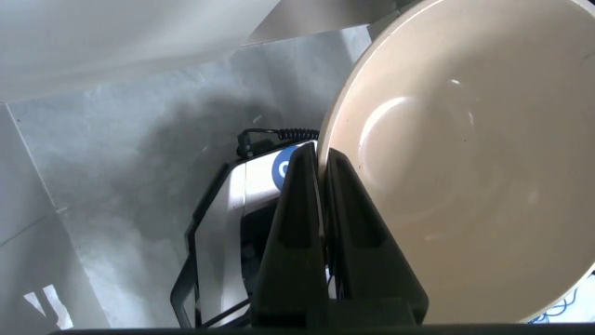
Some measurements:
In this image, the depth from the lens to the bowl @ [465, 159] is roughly 0.168 metres.
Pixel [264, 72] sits 0.799 metres from the camera.
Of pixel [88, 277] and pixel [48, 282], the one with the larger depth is pixel [88, 277].
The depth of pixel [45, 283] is 0.515 metres.
